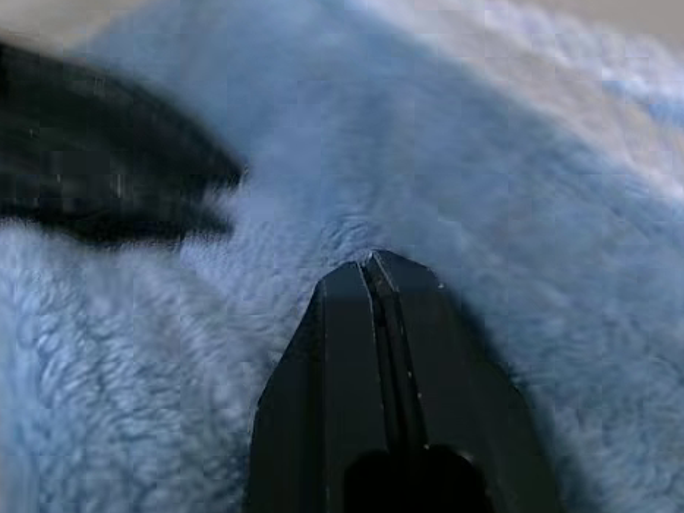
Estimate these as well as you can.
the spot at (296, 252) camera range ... 10 centimeters
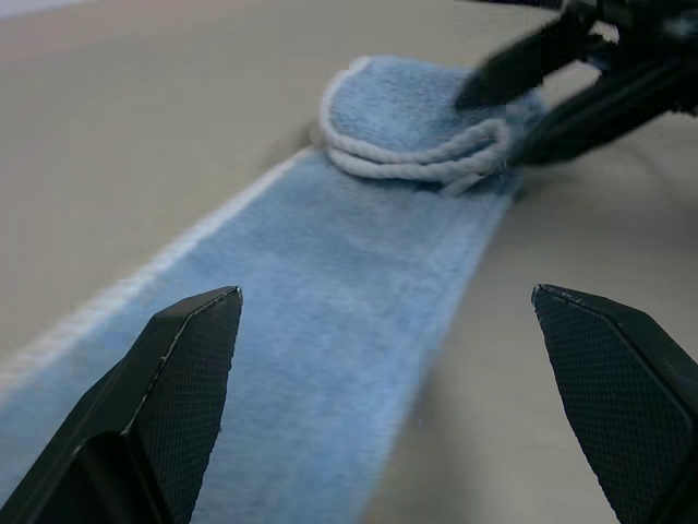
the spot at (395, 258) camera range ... 18 centimeters
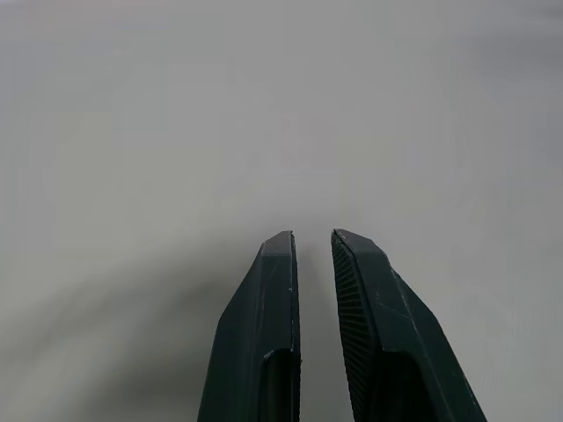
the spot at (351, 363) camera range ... 7 centimeters
